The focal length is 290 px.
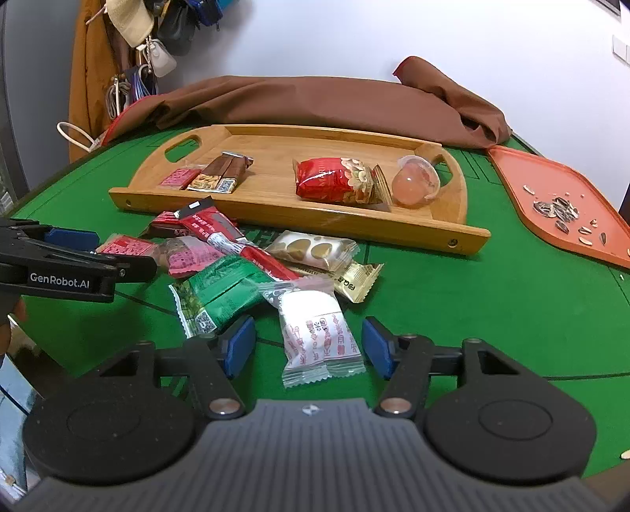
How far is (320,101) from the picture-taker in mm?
505

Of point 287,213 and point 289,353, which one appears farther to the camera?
point 287,213

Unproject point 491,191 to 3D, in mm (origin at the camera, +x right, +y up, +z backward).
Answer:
(241, 79, -334)

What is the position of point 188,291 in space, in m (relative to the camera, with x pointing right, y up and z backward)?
(-0.074, -0.024, -0.164)

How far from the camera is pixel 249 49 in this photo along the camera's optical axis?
904 mm

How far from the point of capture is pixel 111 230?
0.25 metres

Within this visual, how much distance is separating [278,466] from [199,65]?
1.32 metres

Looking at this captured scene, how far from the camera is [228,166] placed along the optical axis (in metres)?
0.30

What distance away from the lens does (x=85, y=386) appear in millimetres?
51

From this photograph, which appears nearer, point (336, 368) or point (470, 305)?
point (336, 368)

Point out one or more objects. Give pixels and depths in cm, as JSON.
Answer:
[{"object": "white sweet packet", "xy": [317, 335], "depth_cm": 14.2}, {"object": "orange tray", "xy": [559, 205], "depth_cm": 29.5}]

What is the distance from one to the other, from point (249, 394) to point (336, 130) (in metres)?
0.38

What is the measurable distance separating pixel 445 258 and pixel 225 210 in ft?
0.62

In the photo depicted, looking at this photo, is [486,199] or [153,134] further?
[153,134]

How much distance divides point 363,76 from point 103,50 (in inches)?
36.99

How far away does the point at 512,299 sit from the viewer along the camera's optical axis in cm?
18.5

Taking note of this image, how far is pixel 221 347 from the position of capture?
95 millimetres

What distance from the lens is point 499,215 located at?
0.936 ft
